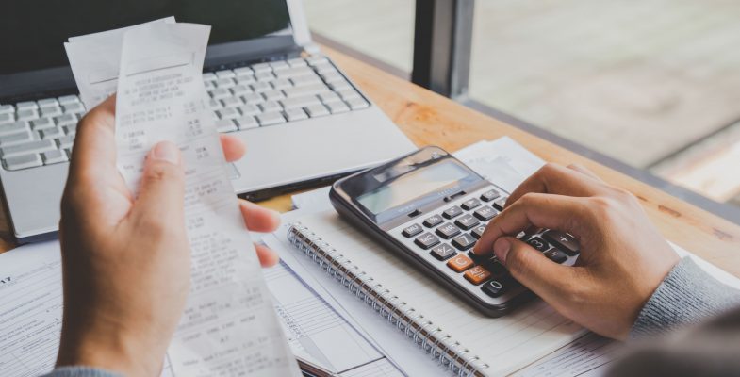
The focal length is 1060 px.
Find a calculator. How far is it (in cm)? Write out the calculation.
Location: (441, 223)
Endpoints: (349, 176), (571, 263)
Size in pixels = √((571 - 349)² + (263 - 176)²) = 238 px
Real size ≈ 13.5 cm
Distance = focal length × real size / size in pixels = 1060 × 13.5 / 238 = 60.1 cm
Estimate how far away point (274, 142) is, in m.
0.684
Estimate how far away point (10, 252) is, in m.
0.602
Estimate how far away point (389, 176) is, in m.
0.628
